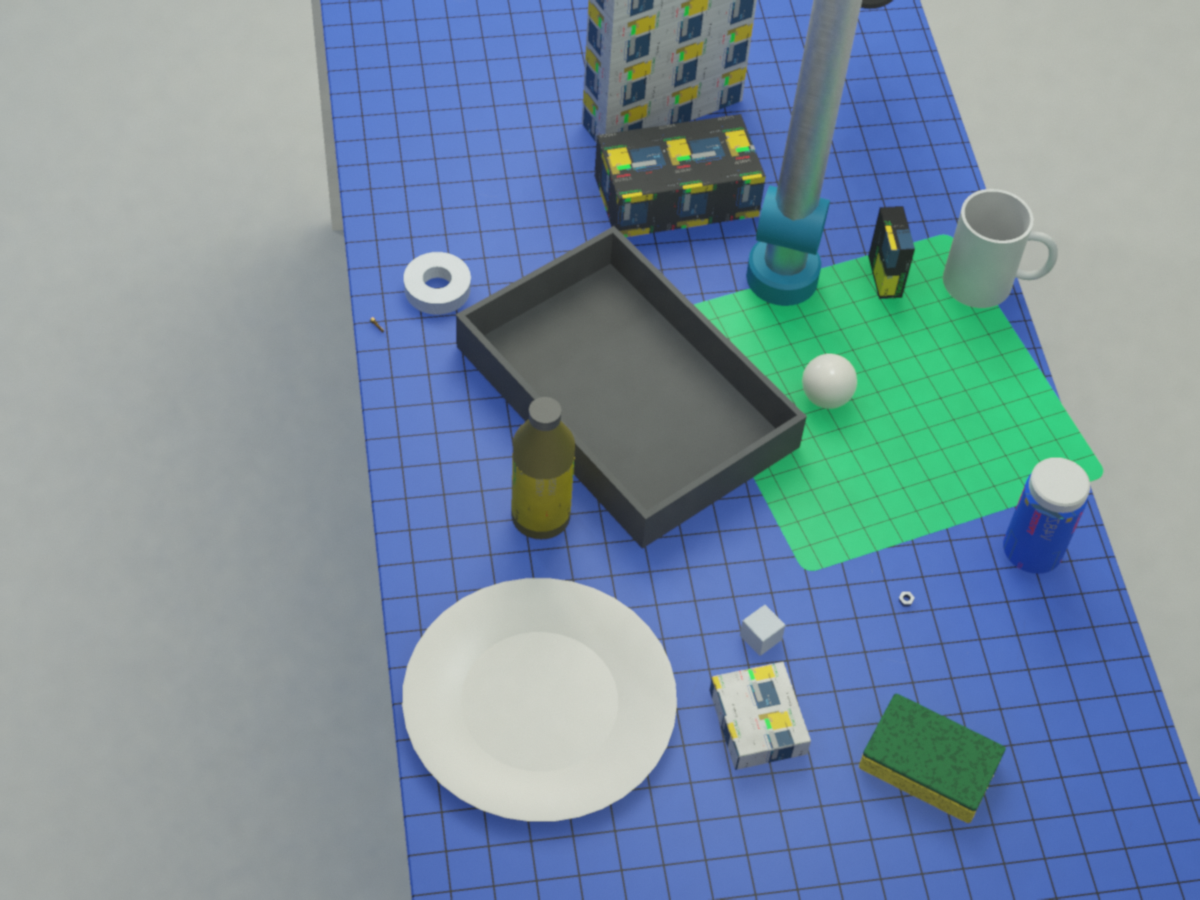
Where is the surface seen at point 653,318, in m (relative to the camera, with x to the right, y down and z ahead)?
(0.058, -0.142, 2.150)

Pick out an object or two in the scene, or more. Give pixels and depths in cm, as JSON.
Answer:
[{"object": "ball", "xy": [829, 381], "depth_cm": 205.2}, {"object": "block", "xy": [762, 630], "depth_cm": 190.2}]

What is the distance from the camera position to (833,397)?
2.058 m

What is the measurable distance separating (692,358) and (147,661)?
1041mm

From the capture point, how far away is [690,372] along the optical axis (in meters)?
2.110

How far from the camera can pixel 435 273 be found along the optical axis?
2168 millimetres

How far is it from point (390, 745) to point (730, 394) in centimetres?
86.9

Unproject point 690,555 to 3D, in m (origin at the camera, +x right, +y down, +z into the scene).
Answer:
(0.090, 0.105, 1.982)

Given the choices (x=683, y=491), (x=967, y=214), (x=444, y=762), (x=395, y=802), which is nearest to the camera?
(x=444, y=762)

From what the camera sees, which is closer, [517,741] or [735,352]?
[517,741]

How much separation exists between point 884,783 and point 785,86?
906 mm

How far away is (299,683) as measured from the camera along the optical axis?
2.752 meters

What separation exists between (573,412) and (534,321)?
12.7cm

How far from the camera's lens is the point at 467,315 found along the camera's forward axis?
6.816 ft

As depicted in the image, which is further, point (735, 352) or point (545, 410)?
point (735, 352)

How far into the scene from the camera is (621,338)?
213.2 centimetres

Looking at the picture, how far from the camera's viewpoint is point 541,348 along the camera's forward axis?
6.954ft

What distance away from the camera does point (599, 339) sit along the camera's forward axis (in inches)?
83.87
